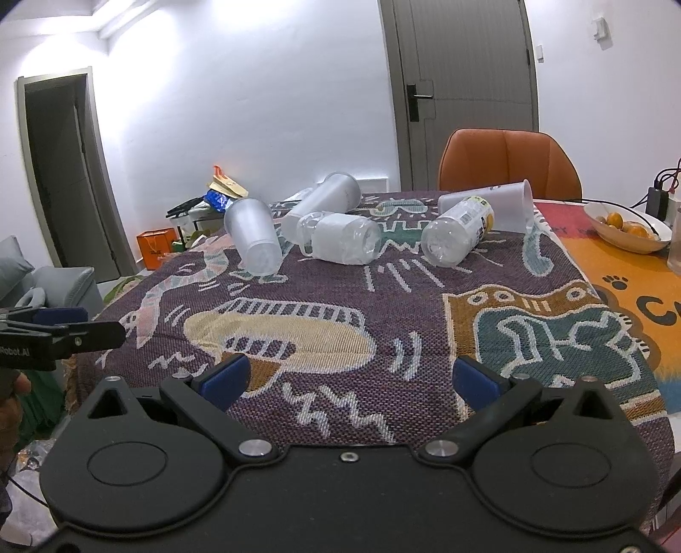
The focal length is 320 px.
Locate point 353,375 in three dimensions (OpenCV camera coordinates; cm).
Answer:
(0.3, 7.6, 25.2)

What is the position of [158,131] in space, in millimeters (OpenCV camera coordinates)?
(-1485, -1179, 1952)

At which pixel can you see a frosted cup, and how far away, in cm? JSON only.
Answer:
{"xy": [254, 236], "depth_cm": 41.9}

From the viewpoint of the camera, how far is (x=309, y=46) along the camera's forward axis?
1.541 meters

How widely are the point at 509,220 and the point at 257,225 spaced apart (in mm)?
376

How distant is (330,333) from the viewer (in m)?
0.304

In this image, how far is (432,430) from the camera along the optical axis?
0.642 feet

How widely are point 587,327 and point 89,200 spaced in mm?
3258

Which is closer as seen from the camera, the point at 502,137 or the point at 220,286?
the point at 220,286

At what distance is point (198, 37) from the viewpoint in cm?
155.2

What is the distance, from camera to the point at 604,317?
0.745 feet

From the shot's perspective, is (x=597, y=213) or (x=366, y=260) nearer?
(x=366, y=260)

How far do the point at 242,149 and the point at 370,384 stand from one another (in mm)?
2114

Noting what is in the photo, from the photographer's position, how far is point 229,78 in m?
1.705

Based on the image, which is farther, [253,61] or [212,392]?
[253,61]

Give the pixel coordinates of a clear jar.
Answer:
[341, 237]

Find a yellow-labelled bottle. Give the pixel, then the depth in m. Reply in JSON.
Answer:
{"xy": [462, 232], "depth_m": 0.365}

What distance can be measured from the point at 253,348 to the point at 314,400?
0.096 meters

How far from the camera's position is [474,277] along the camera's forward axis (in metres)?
0.344

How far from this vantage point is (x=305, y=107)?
1.748 m
